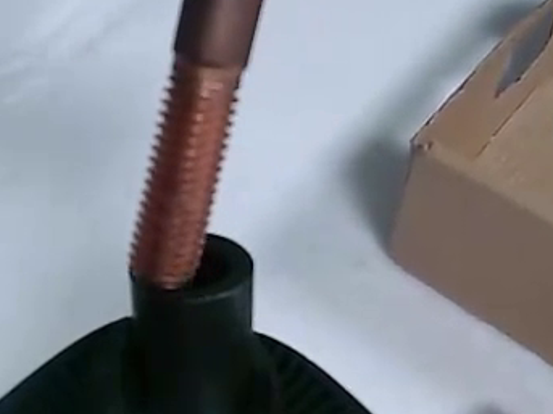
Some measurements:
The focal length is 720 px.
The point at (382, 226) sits 0.293 m from the camera.
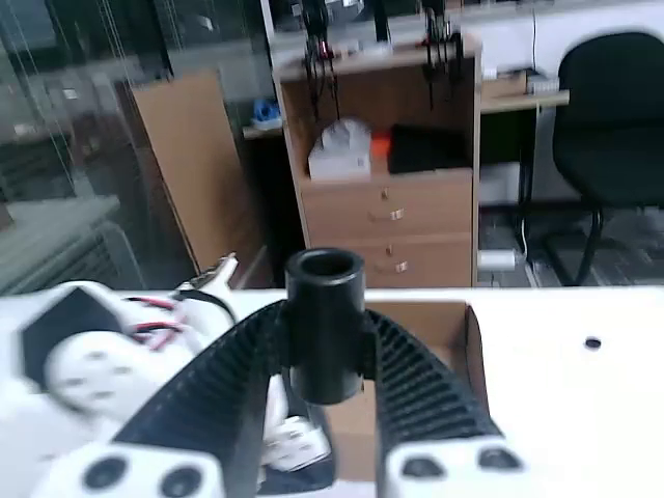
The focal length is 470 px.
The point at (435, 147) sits 1.583 m from the camera.
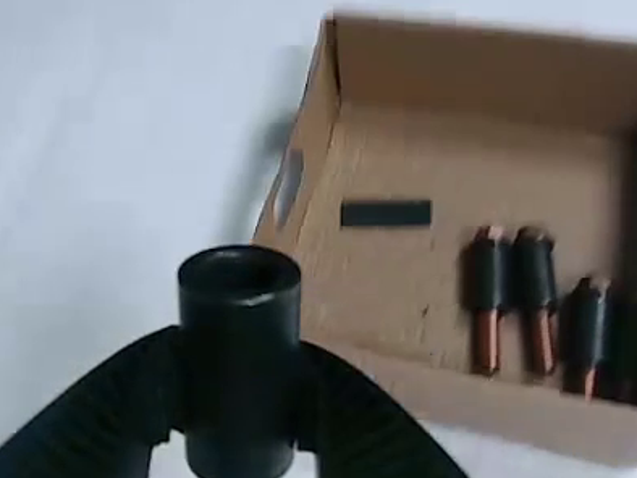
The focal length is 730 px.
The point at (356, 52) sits 0.415 m from the camera.
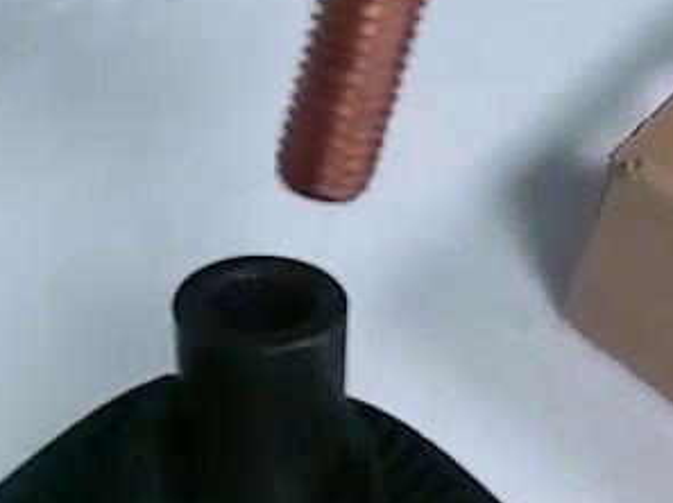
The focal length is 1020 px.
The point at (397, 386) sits 0.266 m from the camera.
